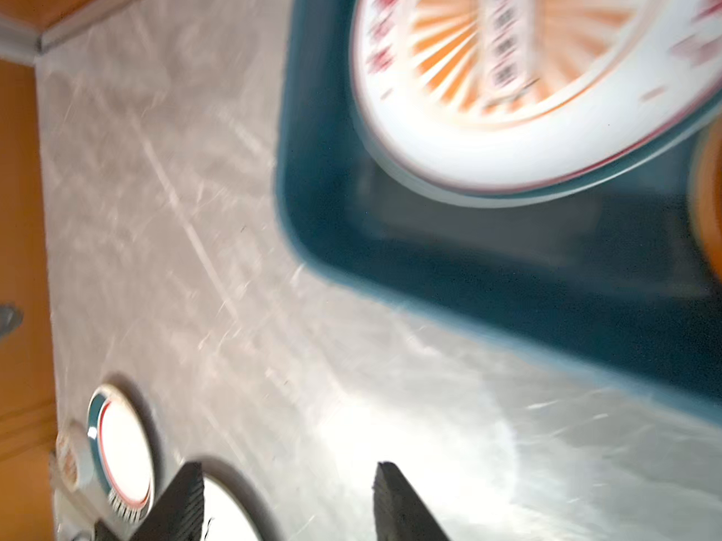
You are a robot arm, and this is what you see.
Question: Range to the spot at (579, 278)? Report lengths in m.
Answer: 0.221 metres

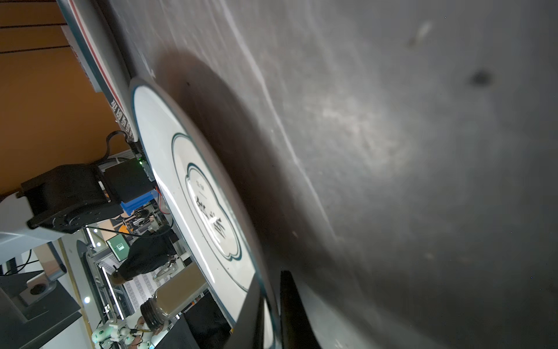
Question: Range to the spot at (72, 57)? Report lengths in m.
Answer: 0.423 metres

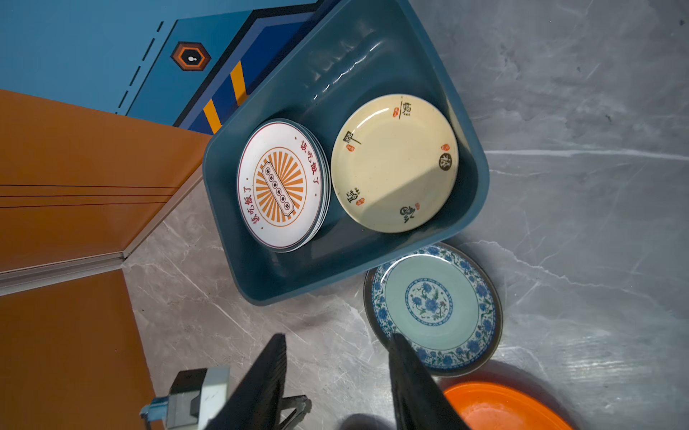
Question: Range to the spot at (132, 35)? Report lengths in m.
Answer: 0.276 metres

